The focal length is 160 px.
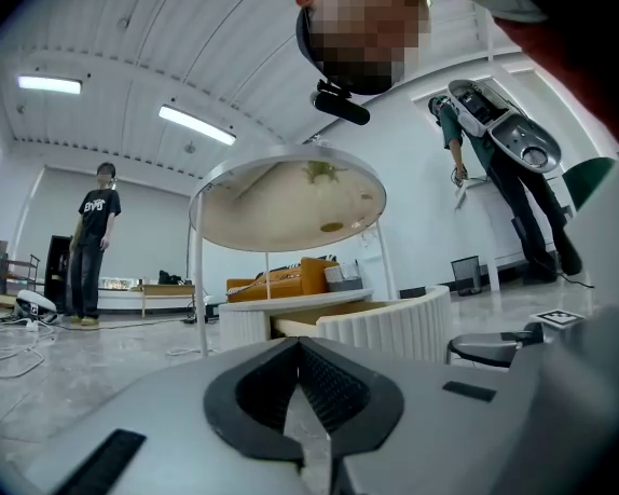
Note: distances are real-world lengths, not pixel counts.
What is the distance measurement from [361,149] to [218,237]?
213.7 cm

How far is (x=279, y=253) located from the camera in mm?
2468

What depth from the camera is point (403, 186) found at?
160.3 cm

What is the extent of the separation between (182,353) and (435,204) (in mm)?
2151

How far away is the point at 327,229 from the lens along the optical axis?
0.62 meters

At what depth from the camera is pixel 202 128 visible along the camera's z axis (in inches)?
64.47

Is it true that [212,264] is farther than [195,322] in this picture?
Yes

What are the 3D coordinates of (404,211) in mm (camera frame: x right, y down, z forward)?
(990, -375, 1573)

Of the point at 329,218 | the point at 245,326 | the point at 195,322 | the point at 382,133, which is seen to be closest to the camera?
the point at 245,326

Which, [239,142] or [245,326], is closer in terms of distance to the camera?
[245,326]

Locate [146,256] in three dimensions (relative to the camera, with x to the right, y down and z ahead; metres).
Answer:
(-2.715, 0.109, 1.983)

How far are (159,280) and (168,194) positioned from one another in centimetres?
171.5

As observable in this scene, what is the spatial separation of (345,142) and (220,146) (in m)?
2.03

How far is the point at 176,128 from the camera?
174.9cm

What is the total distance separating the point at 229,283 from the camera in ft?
7.27

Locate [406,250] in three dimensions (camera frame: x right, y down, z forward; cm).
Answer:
(96.7, 2.5, 152.5)

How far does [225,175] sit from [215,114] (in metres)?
2.60

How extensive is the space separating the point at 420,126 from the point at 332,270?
1.99 m

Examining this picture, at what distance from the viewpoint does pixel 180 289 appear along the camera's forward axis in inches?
68.80

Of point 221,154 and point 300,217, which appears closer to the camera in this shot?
point 300,217

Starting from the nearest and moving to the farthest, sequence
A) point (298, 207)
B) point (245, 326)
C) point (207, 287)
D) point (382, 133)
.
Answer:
1. point (245, 326)
2. point (298, 207)
3. point (382, 133)
4. point (207, 287)

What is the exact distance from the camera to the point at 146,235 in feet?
6.69

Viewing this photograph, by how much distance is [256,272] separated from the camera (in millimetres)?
2705
